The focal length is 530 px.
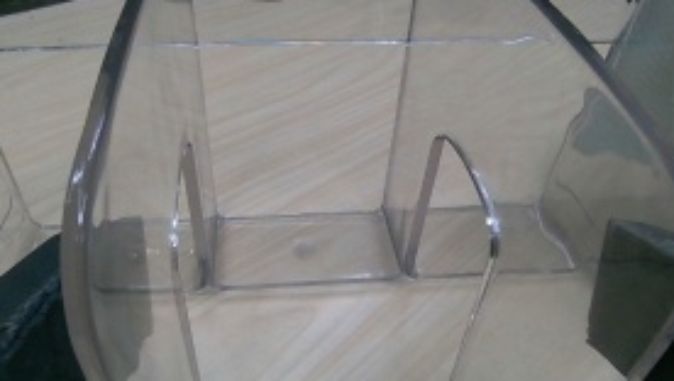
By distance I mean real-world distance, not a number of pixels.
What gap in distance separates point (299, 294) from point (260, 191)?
0.219 feet

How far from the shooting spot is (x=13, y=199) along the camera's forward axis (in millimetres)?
237

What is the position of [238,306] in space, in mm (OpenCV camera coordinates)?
(-39, 46, 208)

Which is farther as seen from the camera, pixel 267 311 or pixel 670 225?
pixel 267 311

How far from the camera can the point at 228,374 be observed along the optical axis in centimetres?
18.5

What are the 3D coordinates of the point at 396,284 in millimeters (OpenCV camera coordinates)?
(25, 39, 221)

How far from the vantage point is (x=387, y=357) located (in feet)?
0.639

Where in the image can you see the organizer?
(316, 157)

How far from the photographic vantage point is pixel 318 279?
222 millimetres

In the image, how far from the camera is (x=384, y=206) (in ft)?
0.835

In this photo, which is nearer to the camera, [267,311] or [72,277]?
[72,277]

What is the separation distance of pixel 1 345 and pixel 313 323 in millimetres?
155

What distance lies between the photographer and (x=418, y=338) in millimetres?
202

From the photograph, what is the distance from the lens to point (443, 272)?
8.98 inches

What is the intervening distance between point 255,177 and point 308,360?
10.9cm

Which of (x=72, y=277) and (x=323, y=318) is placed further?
(x=323, y=318)

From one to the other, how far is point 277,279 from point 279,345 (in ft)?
0.106

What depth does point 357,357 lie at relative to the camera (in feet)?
0.637
